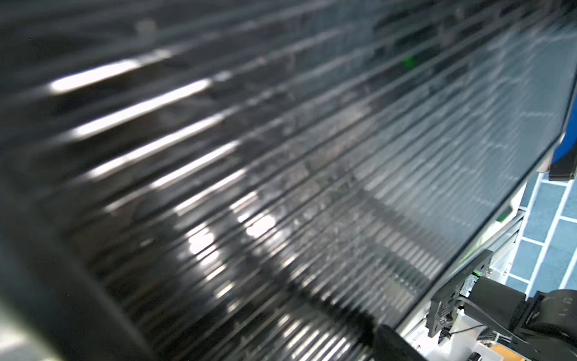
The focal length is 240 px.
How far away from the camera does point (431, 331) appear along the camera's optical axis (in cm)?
35.2

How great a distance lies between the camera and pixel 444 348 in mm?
423

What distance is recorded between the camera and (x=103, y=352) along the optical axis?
0.064 m

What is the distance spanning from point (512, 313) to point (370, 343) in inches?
12.42

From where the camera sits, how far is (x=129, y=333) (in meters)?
0.067

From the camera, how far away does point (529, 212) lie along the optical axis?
574mm

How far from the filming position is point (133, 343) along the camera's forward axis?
6.8cm

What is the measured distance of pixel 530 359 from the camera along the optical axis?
0.332 metres

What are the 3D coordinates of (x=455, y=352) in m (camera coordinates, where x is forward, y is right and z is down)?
(0.460, 0.295, 0.287)

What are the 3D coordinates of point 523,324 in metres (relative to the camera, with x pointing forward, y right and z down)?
(0.340, 0.298, 0.173)

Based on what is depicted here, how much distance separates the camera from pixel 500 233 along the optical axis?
498 millimetres

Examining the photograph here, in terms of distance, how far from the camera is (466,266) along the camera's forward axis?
39.5cm

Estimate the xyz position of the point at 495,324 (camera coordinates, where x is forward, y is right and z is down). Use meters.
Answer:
(0.356, 0.278, 0.183)
